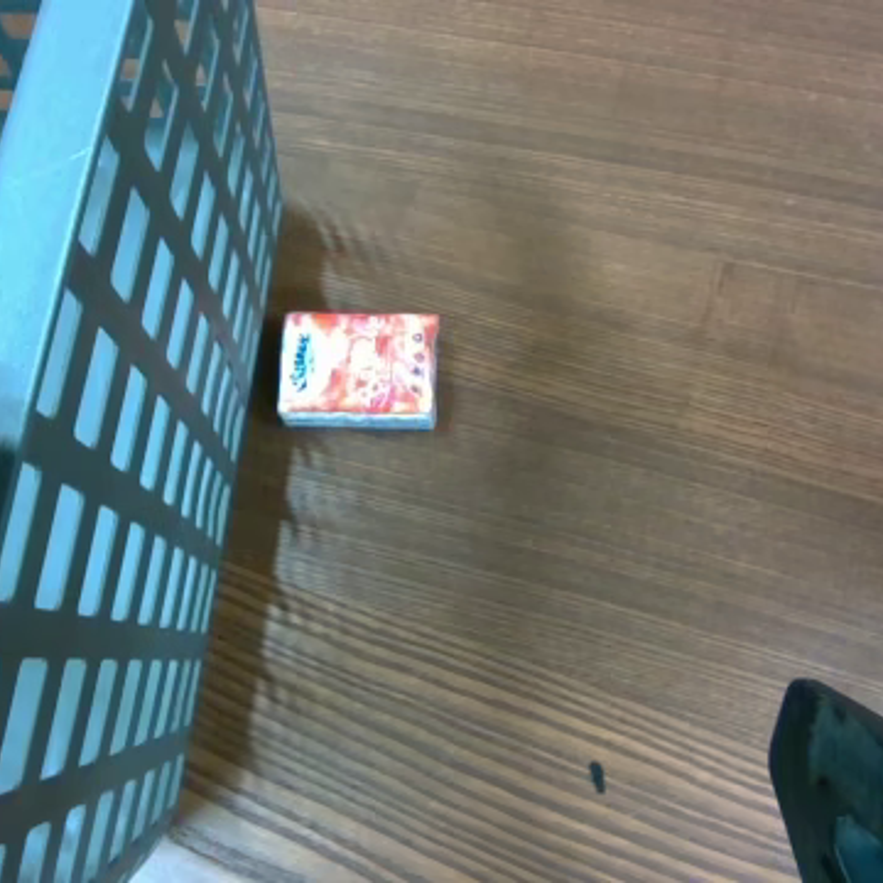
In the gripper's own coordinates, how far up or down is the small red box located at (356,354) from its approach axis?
Down: 5.4 cm.
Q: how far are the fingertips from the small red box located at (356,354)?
28.6 cm.
